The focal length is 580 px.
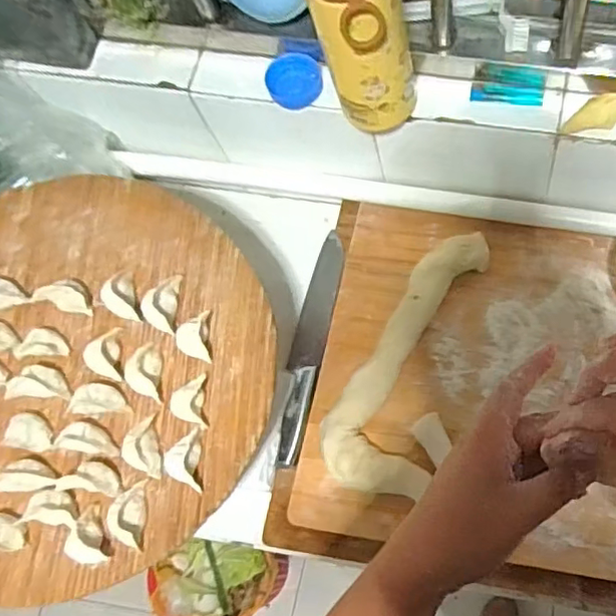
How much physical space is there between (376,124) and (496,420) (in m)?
0.399

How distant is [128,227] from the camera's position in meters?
0.690

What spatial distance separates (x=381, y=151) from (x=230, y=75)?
175mm

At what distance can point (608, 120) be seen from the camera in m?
0.554

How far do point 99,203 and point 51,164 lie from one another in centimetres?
9.1

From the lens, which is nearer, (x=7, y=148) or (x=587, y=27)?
(x=587, y=27)

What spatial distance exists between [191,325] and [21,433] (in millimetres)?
185

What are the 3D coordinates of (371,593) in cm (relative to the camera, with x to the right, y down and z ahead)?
(3.2, 14.5, 27.1)

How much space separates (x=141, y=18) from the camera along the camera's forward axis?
683 mm

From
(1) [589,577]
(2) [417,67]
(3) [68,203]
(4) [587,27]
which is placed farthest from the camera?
(3) [68,203]

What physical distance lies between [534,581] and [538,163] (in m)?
0.454

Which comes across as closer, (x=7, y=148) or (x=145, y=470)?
(x=145, y=470)

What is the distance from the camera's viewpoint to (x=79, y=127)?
0.778m

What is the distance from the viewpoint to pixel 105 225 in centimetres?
69.9

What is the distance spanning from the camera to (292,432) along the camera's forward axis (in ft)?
2.161

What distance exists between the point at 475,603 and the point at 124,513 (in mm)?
905

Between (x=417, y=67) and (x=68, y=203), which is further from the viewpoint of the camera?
(x=68, y=203)

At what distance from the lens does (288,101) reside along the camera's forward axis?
673 mm

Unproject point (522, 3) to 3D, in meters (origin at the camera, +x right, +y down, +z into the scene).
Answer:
(0.220, -0.292, 0.596)

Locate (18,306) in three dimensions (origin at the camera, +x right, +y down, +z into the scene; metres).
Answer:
(-0.275, 0.012, 0.694)

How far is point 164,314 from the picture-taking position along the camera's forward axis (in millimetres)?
624

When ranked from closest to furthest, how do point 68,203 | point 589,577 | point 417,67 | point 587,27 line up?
point 589,577, point 587,27, point 417,67, point 68,203

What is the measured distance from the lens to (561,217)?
64.8cm
